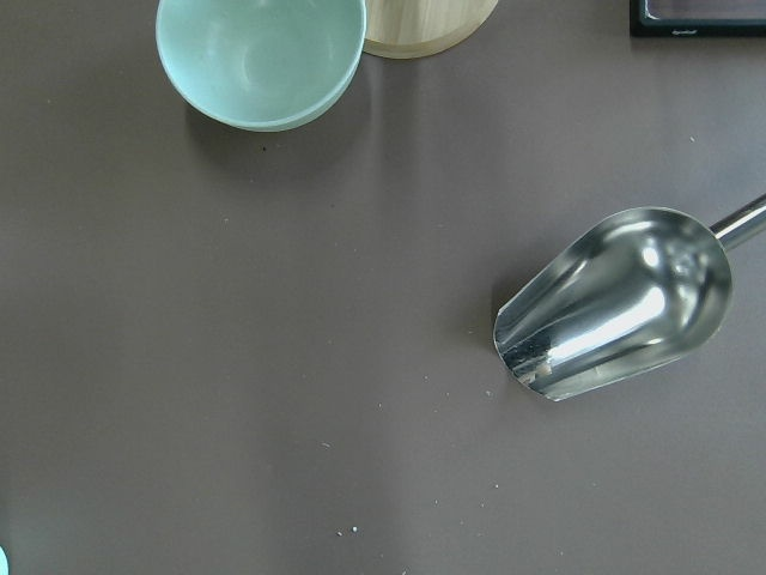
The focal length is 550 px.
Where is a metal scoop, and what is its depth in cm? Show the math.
Pixel: (637, 294)
Opposite edges: (495, 340), (726, 259)
Span in pixels = √((726 - 495)² + (340 - 259)²) = 245 px
Physical span ≈ 14.7 cm
Distance from the camera = focal length × physical span / span in pixels = 550 × 14.7 / 245 = 33.0 cm
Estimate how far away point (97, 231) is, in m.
0.404
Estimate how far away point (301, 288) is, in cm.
39.3
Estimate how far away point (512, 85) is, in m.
0.390
